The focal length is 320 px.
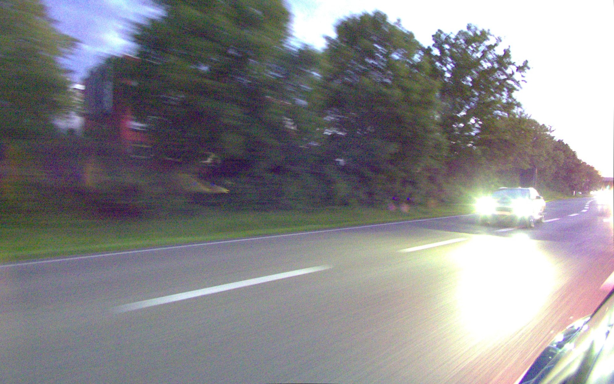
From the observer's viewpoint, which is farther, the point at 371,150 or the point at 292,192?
the point at 371,150

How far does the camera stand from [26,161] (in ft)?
33.1

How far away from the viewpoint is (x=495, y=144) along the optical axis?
95.8 ft

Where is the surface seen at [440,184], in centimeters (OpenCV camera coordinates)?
(1201, -29, 2773)

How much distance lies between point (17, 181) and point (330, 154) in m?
14.8

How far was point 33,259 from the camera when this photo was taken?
6.52 metres

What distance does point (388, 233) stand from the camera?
1054 cm

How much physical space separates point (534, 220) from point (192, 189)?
13.8 metres

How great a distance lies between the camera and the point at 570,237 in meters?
9.87

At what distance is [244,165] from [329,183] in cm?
504

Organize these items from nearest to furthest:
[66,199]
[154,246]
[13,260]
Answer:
[13,260] → [154,246] → [66,199]

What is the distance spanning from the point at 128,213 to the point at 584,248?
1513 centimetres

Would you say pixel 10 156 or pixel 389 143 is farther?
pixel 389 143

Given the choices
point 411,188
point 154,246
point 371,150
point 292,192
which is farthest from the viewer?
point 411,188

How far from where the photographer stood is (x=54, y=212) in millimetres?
10203

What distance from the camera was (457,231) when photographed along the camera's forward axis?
1115cm

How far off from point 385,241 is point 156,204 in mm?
8634

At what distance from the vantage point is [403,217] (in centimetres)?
1662

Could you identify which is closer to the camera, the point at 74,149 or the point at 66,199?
the point at 66,199

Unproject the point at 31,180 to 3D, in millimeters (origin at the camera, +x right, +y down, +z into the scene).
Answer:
(-8402, -226, 9837)

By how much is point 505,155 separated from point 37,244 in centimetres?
3275

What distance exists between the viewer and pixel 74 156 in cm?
1090

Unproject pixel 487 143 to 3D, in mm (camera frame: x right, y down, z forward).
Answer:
(19180, -4462, 33060)
